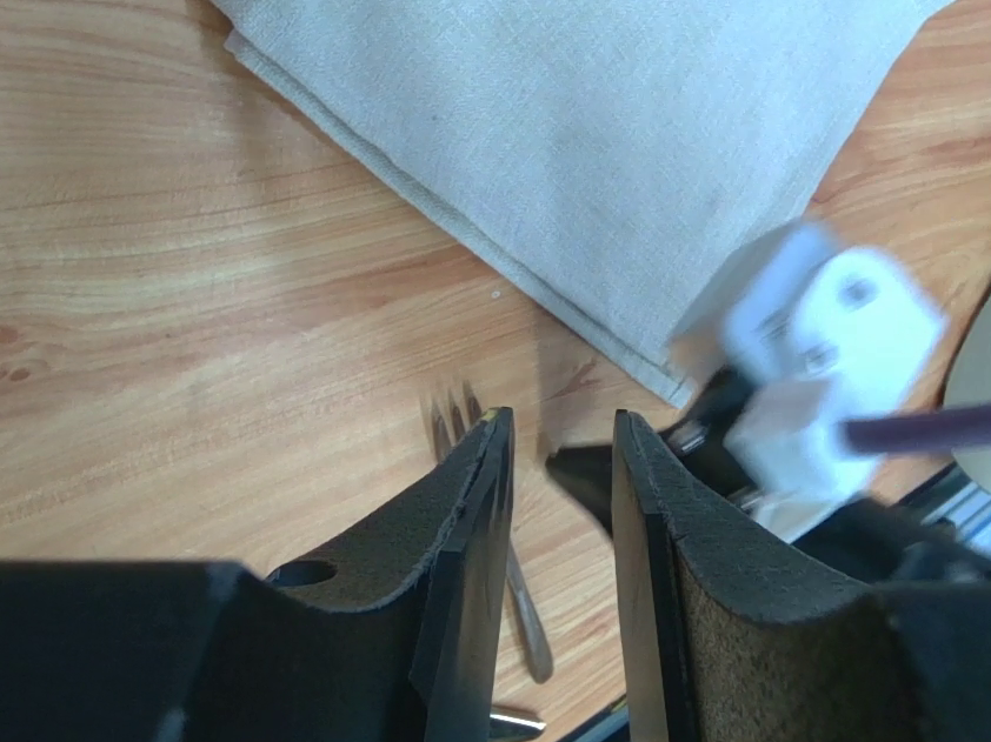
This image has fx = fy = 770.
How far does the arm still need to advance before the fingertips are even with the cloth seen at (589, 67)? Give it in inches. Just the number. 6.5
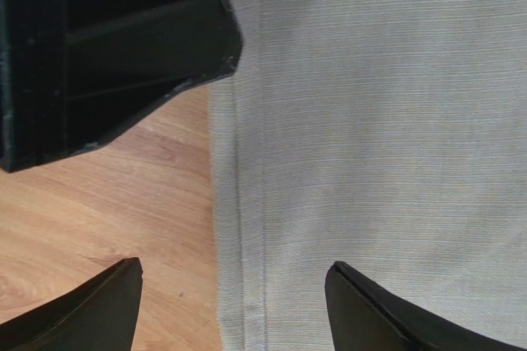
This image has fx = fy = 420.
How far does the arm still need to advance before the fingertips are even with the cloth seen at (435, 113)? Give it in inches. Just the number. 2.4
